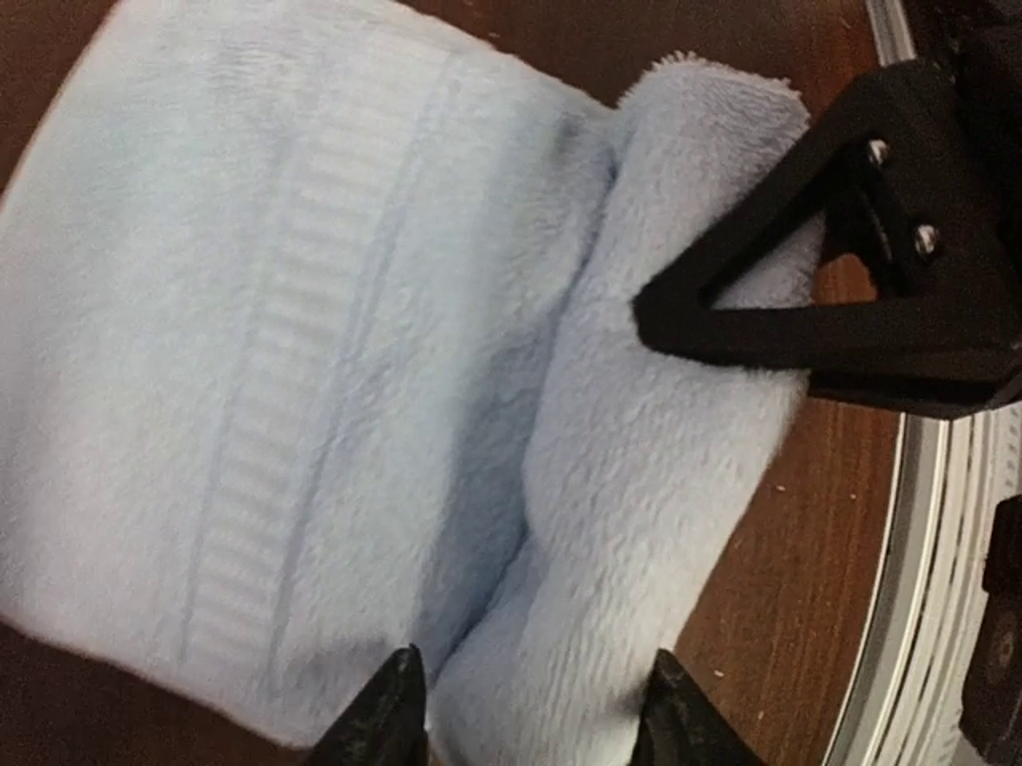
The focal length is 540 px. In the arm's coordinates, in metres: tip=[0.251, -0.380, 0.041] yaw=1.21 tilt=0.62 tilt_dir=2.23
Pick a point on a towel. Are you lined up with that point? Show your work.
Towel: at (339, 410)
Spot straight below the gripper: (530, 677)
Error right in the image ≈ -0.034 m
Error up in the image ≈ 0.051 m
Image right, in the arm's axes = (cos(yaw), sin(yaw)) = (cos(1.21), sin(1.21)) = (0.353, 0.936)
Image up, in the arm's axes = (-sin(yaw), cos(yaw)) = (-0.936, 0.353)
Move = error right × image right + error up × image up = -0.034 × (0.353, 0.936) + 0.051 × (-0.936, 0.353) = (-0.060, -0.014) m
Target = tip + move = (0.251, -0.380) + (-0.060, -0.014) = (0.191, -0.394) m
Length of the move = √((-0.060)² + (-0.014)²) = 0.062 m
Lined up (within 0.02 m)? 0.062 ≥ 0.02, so no
